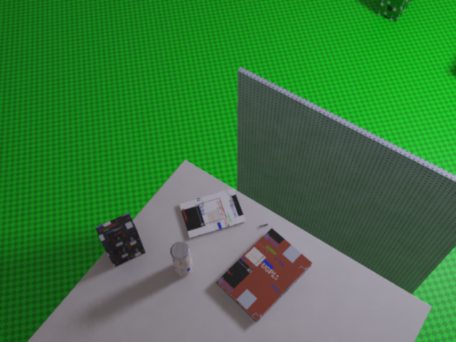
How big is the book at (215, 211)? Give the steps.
Physical size ≈ 17.6 cm
Opposite edges: (184, 221), (239, 205)
Apparent size = √((239 − 184)² + (221 − 205)²) = 57 px
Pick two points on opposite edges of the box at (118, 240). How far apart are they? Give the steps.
Physical size ≈ 9.6 cm
Opposite edges: (104, 247), (137, 232)
Apparent size = √((137 − 104)² + (247 − 232)²) = 36 px
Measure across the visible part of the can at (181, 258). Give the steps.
Physical size ≈ 5.0 cm
Opposite edges: (172, 260), (190, 257)
Apparent size = √((190 − 172)² + (260 − 257)²) = 18 px
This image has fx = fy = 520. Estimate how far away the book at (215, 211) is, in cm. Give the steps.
Distance from the camera = focal length × physical size / apparent size = 520 × 17.6 / 57 = 160.6 cm
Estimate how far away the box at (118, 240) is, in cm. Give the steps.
Distance from the camera = focal length × physical size / apparent size = 520 × 9.6 / 36 = 138.7 cm
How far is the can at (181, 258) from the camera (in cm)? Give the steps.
Distance from the camera = focal length × physical size / apparent size = 520 × 5.0 / 18 = 144.4 cm
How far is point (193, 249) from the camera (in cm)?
155.7
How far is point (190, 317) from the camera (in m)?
1.452
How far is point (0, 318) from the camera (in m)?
2.312
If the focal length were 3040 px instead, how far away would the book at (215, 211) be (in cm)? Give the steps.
Distance from the camera = focal length × physical size / apparent size = 3040 × 17.6 / 57 = 938.7 cm
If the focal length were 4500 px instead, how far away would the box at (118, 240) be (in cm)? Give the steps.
Distance from the camera = focal length × physical size / apparent size = 4500 × 9.6 / 36 = 1200.0 cm
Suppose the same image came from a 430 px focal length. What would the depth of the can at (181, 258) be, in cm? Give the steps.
Distance from the camera = focal length × physical size / apparent size = 430 × 5.0 / 18 = 119.4 cm
